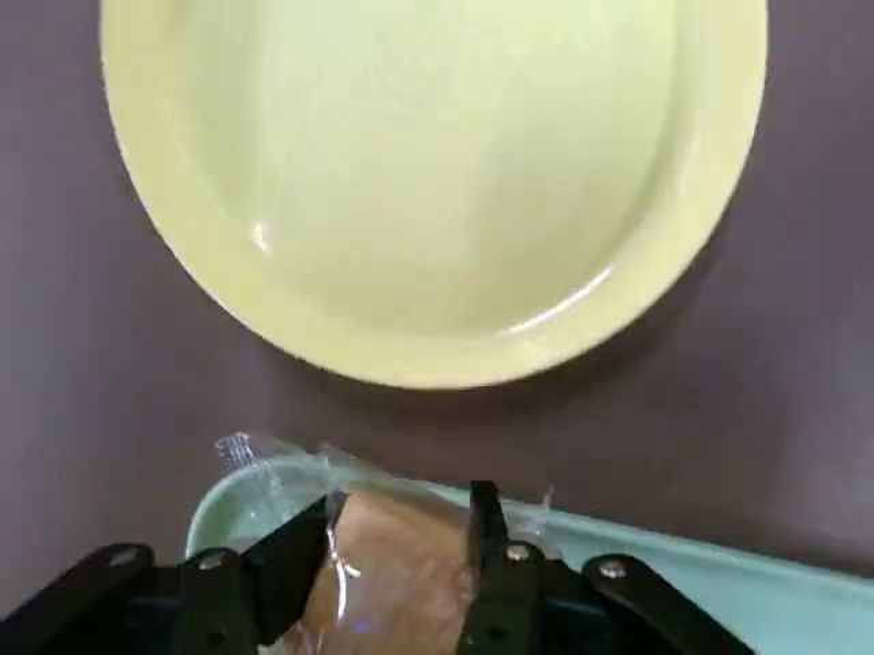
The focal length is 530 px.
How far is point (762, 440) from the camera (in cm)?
18.6
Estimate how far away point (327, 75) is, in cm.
16.3
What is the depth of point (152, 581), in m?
0.098
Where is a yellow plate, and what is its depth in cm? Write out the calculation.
Position in the image: (425, 179)
Edges: (138, 195), (731, 195)
Size in pixels = 731 - 138 = 593 px
Physical size ~ 17.4 cm
Distance from the camera = focal length * physical size / size in pixels = 530 * 17.4 / 593 = 15.6 cm
